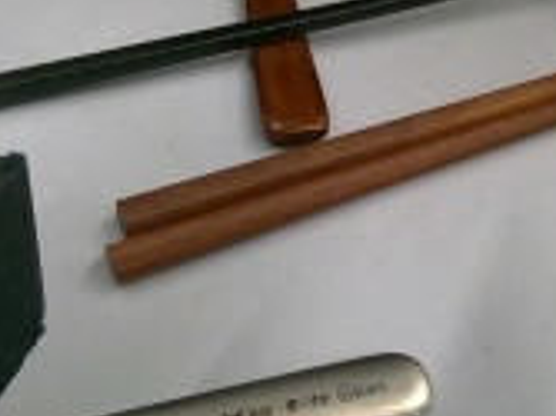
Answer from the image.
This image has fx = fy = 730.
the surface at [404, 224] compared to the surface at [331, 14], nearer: the surface at [404, 224]
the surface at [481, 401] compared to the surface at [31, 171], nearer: the surface at [481, 401]
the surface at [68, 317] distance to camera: 0.142 m
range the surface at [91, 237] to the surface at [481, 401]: 0.083 m
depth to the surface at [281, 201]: 0.153 m
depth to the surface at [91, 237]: 0.152 m
